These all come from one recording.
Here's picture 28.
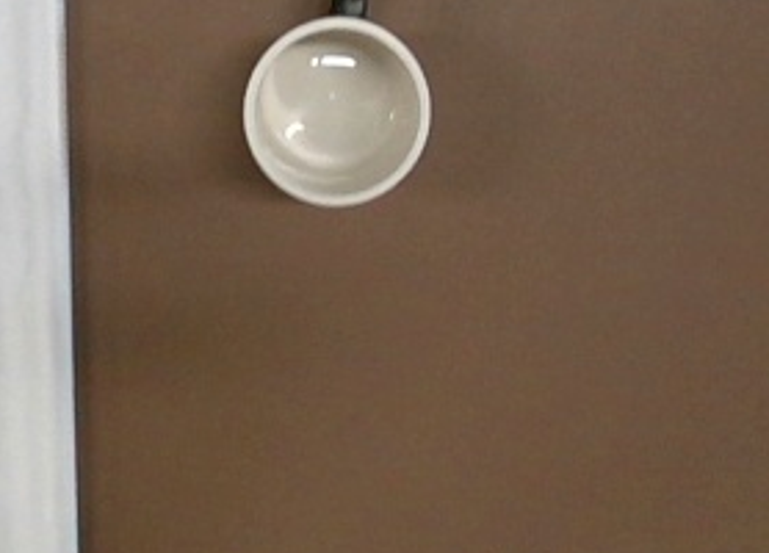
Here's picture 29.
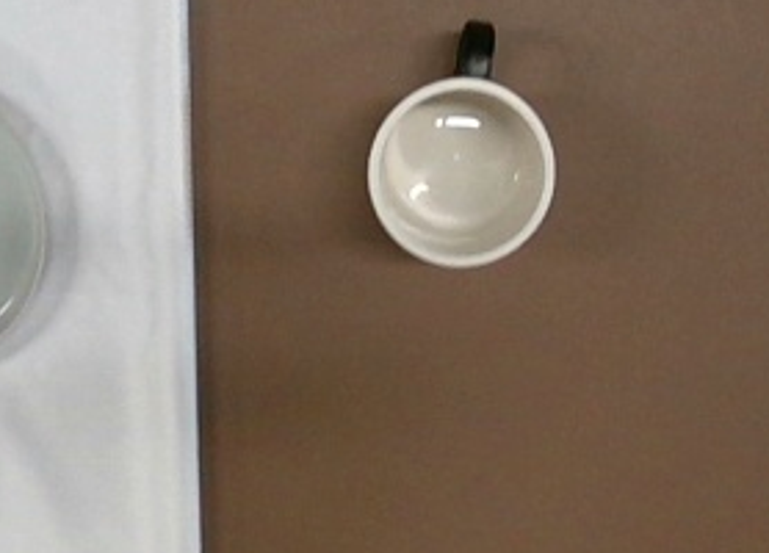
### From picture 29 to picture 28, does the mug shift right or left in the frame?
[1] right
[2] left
[2]

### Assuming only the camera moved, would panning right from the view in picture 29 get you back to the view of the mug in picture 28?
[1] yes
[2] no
[1]

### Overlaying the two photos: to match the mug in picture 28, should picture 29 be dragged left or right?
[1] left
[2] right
[1]

